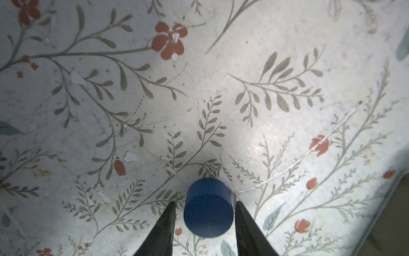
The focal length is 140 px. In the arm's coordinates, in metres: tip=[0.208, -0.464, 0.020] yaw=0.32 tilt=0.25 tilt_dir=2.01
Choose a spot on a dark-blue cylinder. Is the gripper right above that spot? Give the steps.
Dark-blue cylinder: pixel (208, 210)
Going straight down, the gripper lands at: (203, 211)
Offset right in the picture ≈ 0.003 m
Offset up in the picture ≈ 0.006 m
Picture right, in the arm's axes = (cos(yaw), sin(yaw)) = (cos(0.32), sin(0.32)) = (0.949, 0.315)
Picture up, in the arm's axes = (-sin(yaw), cos(yaw)) = (-0.315, 0.949)
Move = offset right × picture right + offset up × picture up = 0.003 × (0.949, 0.315) + 0.006 × (-0.315, 0.949) = (0.001, 0.007) m
New position = tip + move = (0.208, -0.464) + (0.001, 0.007) = (0.209, -0.457) m
Length of the move = √(0.001² + 0.007²) = 0.007 m
Lined up (within 0.02 m)? 0.007 < 0.02, so yes
